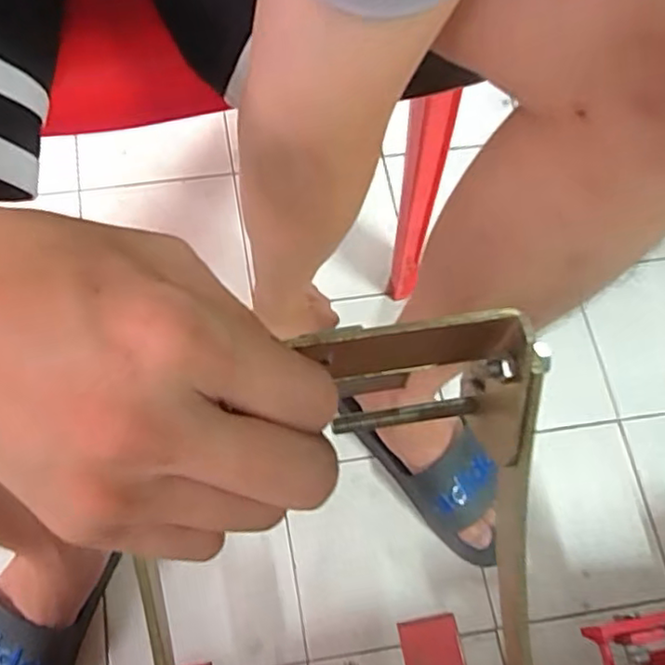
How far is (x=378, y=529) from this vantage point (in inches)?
25.04

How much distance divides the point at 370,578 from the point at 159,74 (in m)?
0.495

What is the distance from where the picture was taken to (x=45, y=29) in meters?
0.349

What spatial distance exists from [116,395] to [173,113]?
29.8 cm

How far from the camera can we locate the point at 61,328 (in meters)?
0.136

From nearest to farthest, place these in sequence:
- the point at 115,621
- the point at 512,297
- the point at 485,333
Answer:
the point at 485,333 → the point at 512,297 → the point at 115,621

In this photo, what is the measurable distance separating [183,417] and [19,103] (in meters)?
0.290

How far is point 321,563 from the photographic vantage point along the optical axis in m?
0.622

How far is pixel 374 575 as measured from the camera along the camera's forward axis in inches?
24.30

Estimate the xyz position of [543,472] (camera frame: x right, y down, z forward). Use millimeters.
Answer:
(239, 162, 694)

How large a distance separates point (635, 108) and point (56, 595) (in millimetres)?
544

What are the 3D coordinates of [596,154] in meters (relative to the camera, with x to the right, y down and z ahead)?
(0.121, -0.079, 0.303)

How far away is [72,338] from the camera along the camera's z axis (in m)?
0.135

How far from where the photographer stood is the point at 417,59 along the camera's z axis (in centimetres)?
29.7

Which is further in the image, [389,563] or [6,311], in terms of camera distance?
[389,563]

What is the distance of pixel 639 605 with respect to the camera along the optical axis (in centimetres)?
62.9

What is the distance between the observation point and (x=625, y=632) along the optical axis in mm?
478

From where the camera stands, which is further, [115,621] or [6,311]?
[115,621]

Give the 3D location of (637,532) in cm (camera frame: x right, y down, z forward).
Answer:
(33.3, 22.3, 66.8)

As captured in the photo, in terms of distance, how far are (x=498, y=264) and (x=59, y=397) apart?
11.90 inches

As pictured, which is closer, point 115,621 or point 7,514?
point 7,514

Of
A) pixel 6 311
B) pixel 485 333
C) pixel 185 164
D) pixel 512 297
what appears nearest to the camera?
pixel 6 311

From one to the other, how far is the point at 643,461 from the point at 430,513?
26.5cm
